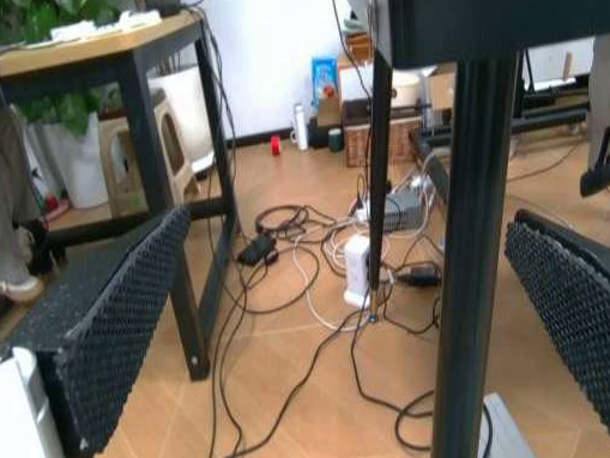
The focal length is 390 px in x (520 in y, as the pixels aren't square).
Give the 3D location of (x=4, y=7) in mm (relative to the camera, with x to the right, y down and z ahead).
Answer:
(-1483, -819, 1914)

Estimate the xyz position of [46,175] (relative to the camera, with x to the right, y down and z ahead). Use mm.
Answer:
(-1533, -239, 2322)

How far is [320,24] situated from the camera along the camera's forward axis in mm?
2412

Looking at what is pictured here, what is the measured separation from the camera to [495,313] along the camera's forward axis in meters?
1.131

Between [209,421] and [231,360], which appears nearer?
[209,421]

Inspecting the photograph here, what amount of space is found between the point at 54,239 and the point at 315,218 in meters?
1.165

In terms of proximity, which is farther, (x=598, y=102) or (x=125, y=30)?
(x=598, y=102)

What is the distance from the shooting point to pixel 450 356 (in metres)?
0.357

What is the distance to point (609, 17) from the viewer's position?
0.219 m

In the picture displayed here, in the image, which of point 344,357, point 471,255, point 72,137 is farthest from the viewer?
point 72,137

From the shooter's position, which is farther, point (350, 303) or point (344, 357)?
point (350, 303)

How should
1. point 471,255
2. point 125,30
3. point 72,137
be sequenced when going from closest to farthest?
1. point 471,255
2. point 125,30
3. point 72,137

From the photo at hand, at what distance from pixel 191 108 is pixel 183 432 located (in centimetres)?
152.8

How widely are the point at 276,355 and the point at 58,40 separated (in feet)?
2.985

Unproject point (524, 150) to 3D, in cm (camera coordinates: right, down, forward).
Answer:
(113.0, -30.3, 192.2)

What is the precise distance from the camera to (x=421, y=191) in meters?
1.666

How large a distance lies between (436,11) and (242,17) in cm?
242.6

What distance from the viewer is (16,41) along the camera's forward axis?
1.890 meters

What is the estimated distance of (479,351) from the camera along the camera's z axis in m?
0.352

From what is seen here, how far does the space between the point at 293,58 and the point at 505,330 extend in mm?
1866

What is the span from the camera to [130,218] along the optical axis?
68.42 inches

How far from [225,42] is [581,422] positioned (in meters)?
2.316

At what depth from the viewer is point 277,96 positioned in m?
2.563
